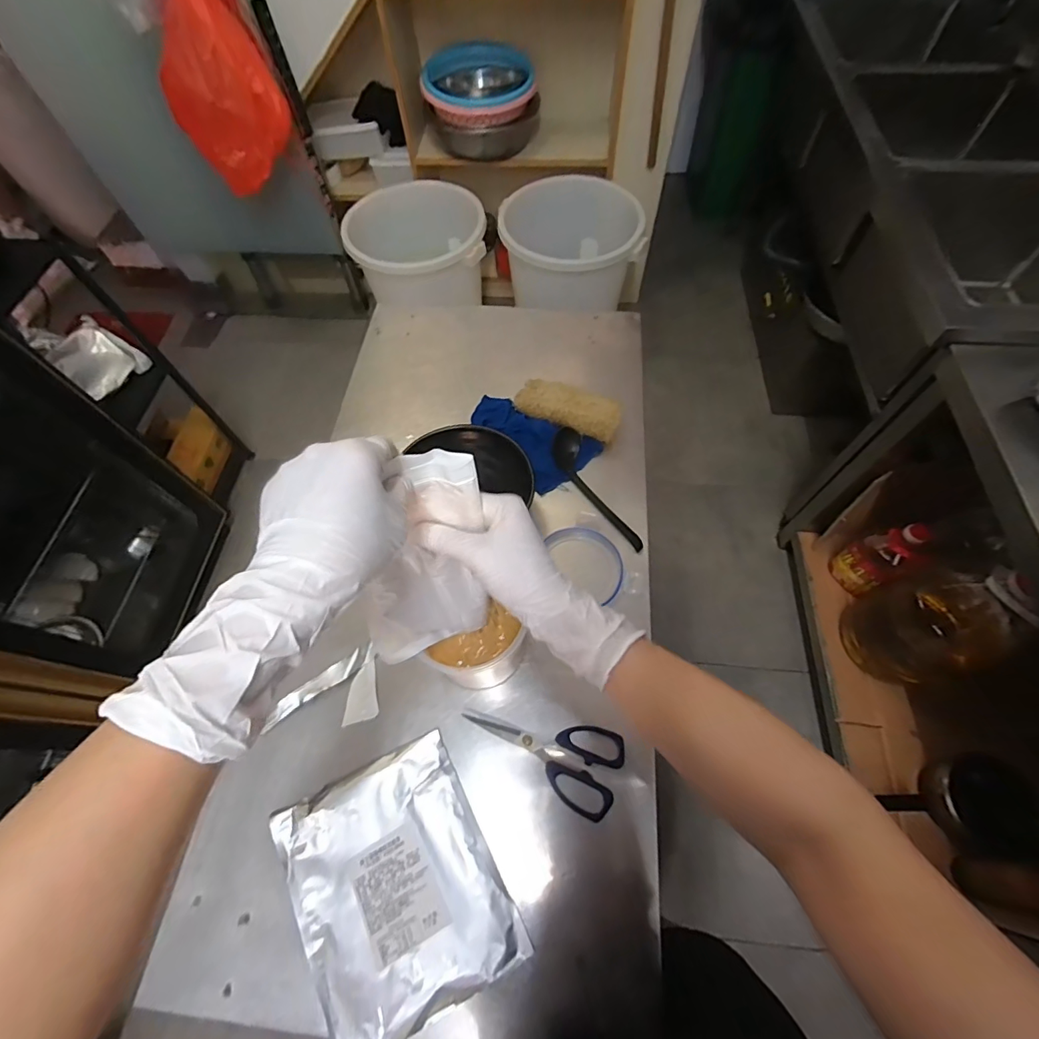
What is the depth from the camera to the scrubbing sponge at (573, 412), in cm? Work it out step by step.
Edges: (519, 390), (618, 428)
True size parallel to the image plane ≈ 16.3 cm
Size in pixels = √((618 - 519)² + (428 - 390)²) = 106 px
Focal length ≈ 480 px
Distance = focal length · true size / size in pixels = 480 · 16.3 / 106 = 73.8 cm
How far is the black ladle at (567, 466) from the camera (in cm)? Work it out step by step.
Edges: (564, 426), (637, 553)
True size parallel to the image plane ≈ 20.7 cm
Size in pixels = √((637 - 564)² + (553 - 426)²) = 146 px
Distance = focal length · true size / size in pixels = 480 · 20.7 / 146 = 68.1 cm
